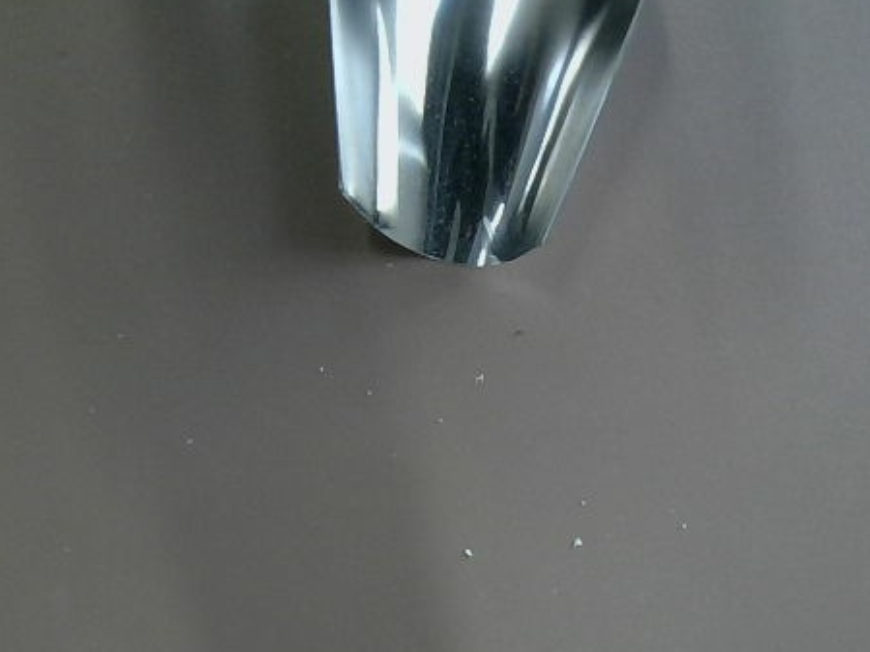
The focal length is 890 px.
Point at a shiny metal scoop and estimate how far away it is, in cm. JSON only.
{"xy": [470, 78], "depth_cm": 28.3}
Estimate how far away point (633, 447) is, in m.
0.316
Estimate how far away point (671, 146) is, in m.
0.304
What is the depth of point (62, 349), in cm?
31.6
